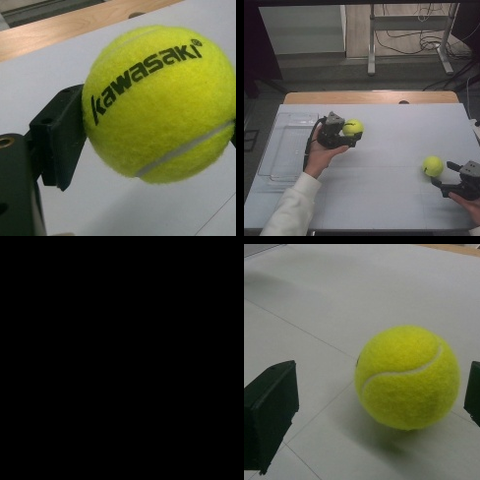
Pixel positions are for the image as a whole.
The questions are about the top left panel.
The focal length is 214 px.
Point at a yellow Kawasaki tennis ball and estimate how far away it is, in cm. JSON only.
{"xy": [161, 103], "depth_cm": 6.0}
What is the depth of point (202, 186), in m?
0.21
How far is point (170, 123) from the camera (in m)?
0.06
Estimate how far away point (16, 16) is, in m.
1.47
